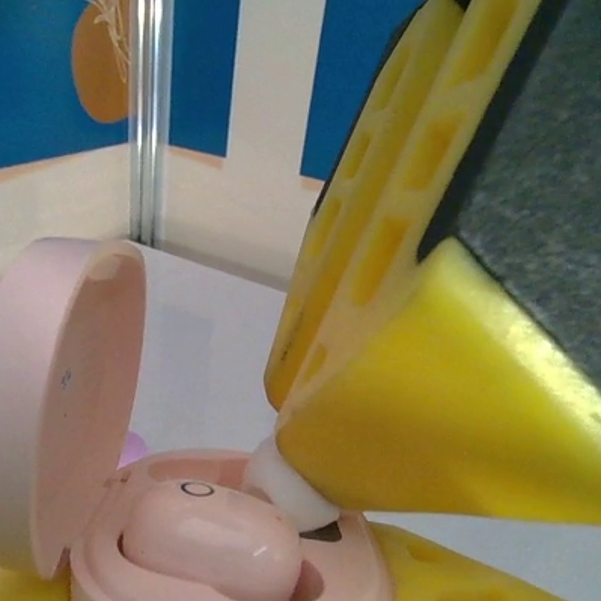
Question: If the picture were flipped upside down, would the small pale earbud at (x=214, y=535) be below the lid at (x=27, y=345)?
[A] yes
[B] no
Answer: B

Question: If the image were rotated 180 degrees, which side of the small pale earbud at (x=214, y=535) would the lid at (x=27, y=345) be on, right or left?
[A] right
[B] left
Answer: A

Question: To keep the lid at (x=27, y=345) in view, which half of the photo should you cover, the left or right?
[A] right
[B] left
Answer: A

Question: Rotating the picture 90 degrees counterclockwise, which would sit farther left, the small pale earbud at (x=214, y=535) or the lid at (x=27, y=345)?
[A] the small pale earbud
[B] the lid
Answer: B

